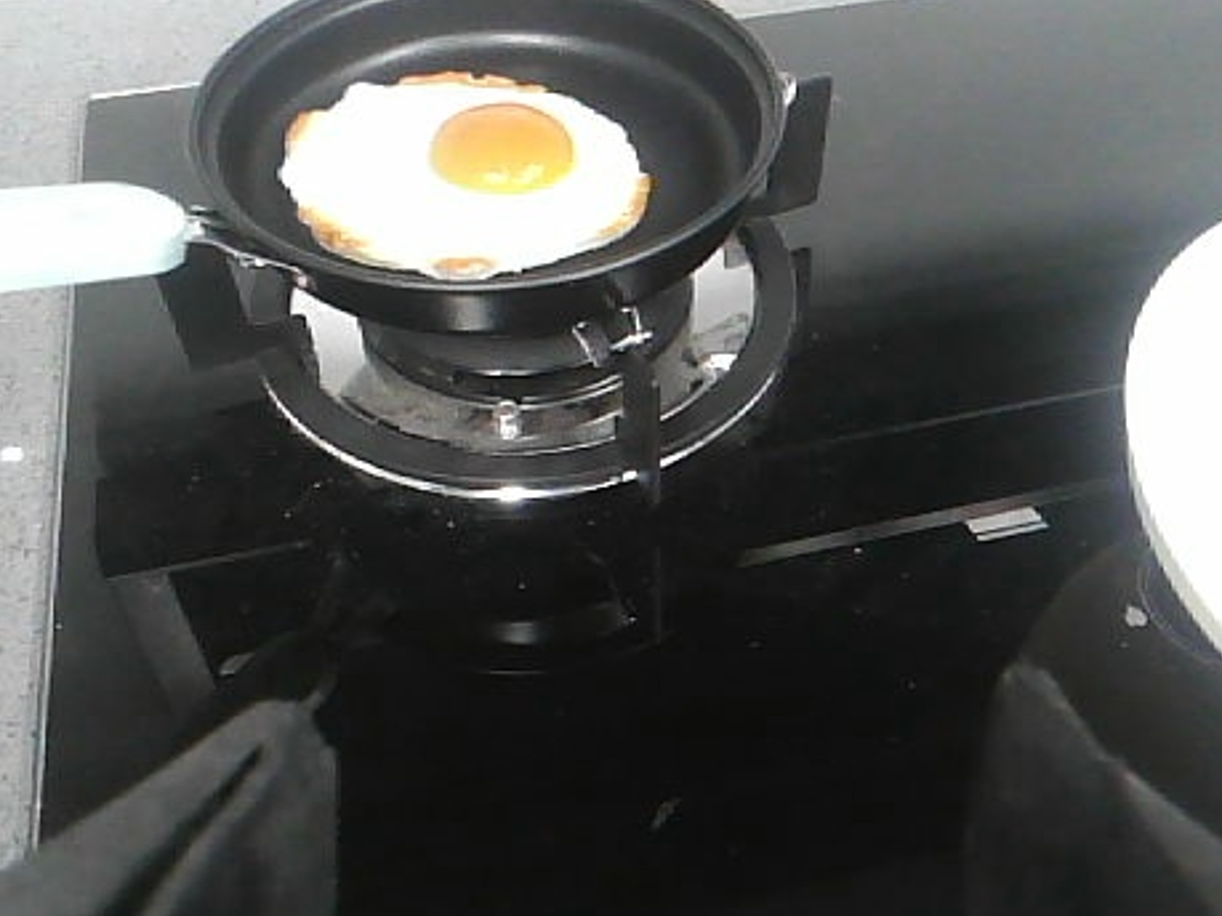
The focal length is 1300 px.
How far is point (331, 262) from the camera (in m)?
0.32
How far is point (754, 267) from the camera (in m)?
0.44
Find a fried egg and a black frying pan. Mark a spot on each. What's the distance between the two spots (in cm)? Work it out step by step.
Fried egg: pixel (472, 169), depth ≈ 36.7 cm
Black frying pan: pixel (709, 89), depth ≈ 39.7 cm
Offset across the image ≈ 7.4 cm
Depth offset = 39.7 − 36.7 = 3.0 cm
Straight-line distance = √(offset across the image² + depth offset²) = √(7.4² + 3.0²) = 8.0 cm
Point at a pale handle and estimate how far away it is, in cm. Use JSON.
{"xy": [17, 232], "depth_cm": 28.7}
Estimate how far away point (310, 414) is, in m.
0.39
